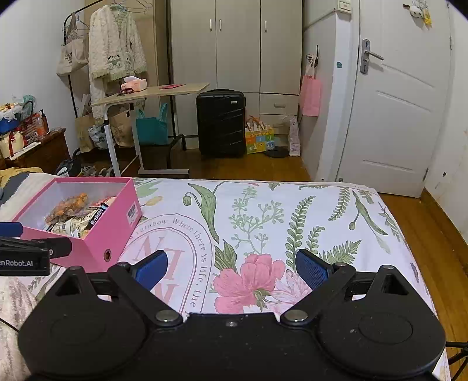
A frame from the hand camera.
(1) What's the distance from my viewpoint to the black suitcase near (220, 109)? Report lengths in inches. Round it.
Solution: about 59 in
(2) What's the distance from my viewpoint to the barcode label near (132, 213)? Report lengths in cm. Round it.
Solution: about 47 cm
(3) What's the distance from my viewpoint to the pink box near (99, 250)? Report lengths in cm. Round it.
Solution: about 34 cm
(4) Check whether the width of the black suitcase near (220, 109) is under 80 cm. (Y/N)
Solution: Y
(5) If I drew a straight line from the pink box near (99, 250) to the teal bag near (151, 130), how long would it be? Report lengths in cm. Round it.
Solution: about 138 cm
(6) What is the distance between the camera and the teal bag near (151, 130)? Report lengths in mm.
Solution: about 1508 mm
